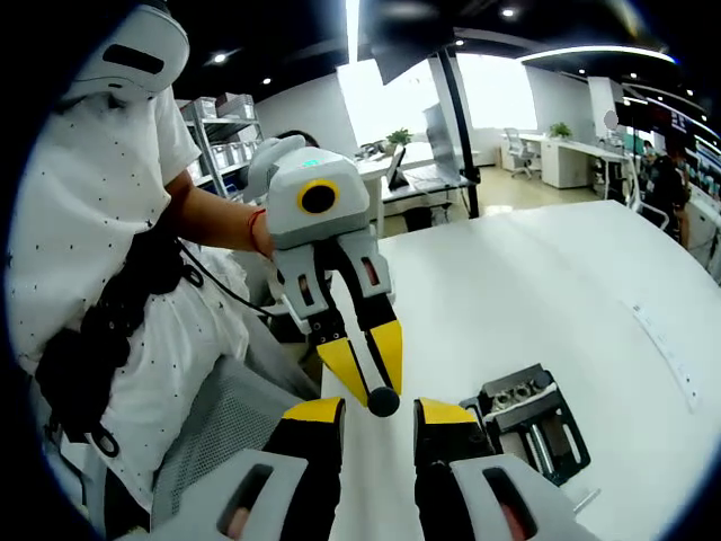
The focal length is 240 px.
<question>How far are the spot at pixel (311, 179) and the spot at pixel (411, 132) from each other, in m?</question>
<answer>About 4.363 meters.</answer>
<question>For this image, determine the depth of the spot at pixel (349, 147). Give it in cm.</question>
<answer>It's about 375.8 centimeters away.</answer>
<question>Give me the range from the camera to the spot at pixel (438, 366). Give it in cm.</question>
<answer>About 31.6 centimeters.</answer>
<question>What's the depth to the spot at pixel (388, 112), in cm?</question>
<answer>335.9 centimeters or so.</answer>
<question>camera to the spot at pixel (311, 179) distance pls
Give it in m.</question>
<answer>Its depth is about 0.133 meters.</answer>
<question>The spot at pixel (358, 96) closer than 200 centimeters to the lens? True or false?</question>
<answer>false</answer>
